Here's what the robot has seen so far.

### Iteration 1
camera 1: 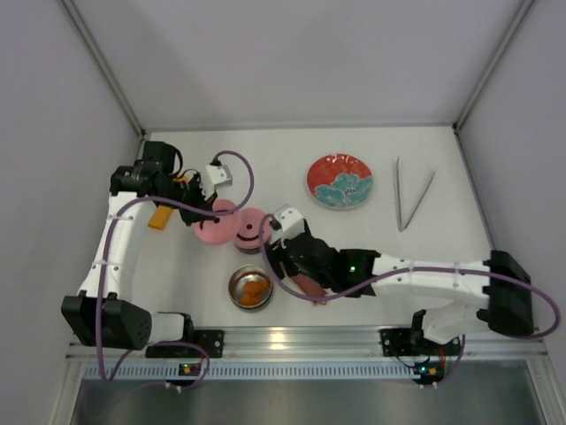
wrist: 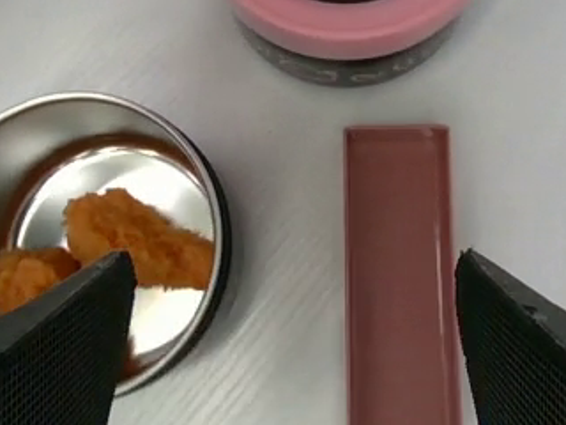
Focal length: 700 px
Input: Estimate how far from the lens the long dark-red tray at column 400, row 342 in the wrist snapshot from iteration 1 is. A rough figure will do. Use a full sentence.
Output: Looking through the camera, the long dark-red tray at column 400, row 342 in the wrist snapshot from iteration 1 is about 0.31 m away.
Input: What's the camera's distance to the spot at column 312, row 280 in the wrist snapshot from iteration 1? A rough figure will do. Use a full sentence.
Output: The camera depth at the spot at column 312, row 280 in the wrist snapshot from iteration 1 is 0.32 m.

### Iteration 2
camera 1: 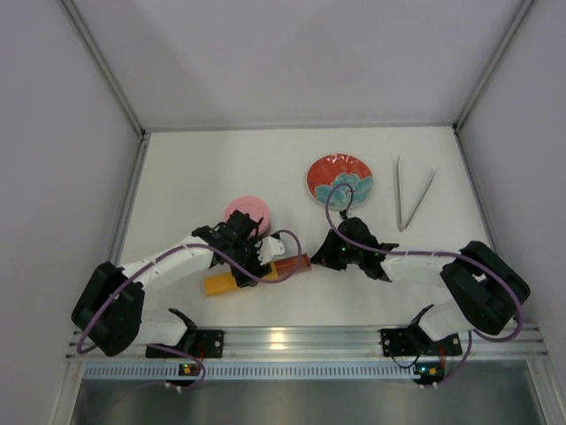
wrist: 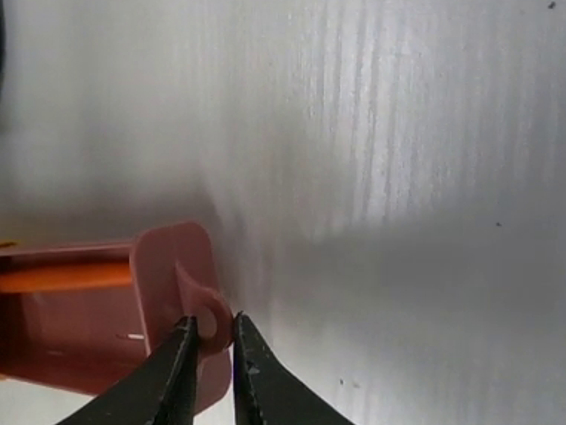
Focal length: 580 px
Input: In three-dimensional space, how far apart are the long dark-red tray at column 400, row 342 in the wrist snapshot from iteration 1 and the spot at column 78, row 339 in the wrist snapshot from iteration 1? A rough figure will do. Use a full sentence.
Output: The Euclidean distance from the long dark-red tray at column 400, row 342 in the wrist snapshot from iteration 1 to the spot at column 78, row 339 in the wrist snapshot from iteration 1 measures 0.21 m.
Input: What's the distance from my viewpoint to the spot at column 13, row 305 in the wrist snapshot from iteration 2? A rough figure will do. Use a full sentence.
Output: Relative to the camera, the spot at column 13, row 305 in the wrist snapshot from iteration 2 sits at a depth of 0.21 m.
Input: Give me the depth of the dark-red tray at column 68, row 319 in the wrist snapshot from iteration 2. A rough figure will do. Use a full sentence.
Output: The dark-red tray at column 68, row 319 in the wrist snapshot from iteration 2 appears at a camera distance of 0.20 m.
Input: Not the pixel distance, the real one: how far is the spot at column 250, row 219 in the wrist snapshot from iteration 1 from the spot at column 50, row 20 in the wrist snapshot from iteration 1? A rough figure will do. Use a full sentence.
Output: Measured in 3D, the distance from the spot at column 250, row 219 in the wrist snapshot from iteration 1 to the spot at column 50, row 20 in the wrist snapshot from iteration 1 is 0.14 m.
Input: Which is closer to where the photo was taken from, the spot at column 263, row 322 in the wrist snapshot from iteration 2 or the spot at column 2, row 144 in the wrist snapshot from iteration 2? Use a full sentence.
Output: The nearer to the camera, of the spot at column 263, row 322 in the wrist snapshot from iteration 2 and the spot at column 2, row 144 in the wrist snapshot from iteration 2, is the spot at column 263, row 322 in the wrist snapshot from iteration 2.
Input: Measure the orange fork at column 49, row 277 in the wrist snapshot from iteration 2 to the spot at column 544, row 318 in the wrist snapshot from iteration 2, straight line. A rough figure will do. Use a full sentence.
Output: The actual distance between the orange fork at column 49, row 277 in the wrist snapshot from iteration 2 and the spot at column 544, row 318 in the wrist snapshot from iteration 2 is close to 0.14 m.
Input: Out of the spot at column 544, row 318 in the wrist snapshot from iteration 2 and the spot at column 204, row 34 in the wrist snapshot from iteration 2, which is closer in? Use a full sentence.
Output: Of the spot at column 544, row 318 in the wrist snapshot from iteration 2 and the spot at column 204, row 34 in the wrist snapshot from iteration 2, nearest the camera position is the spot at column 544, row 318 in the wrist snapshot from iteration 2.
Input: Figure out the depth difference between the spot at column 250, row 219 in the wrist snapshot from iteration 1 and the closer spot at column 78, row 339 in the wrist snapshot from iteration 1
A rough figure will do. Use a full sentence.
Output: How much farther the spot at column 250, row 219 in the wrist snapshot from iteration 1 is than the spot at column 78, row 339 in the wrist snapshot from iteration 1 from the camera: 0.21 m.
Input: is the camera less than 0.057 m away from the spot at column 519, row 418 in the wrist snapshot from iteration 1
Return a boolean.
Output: false
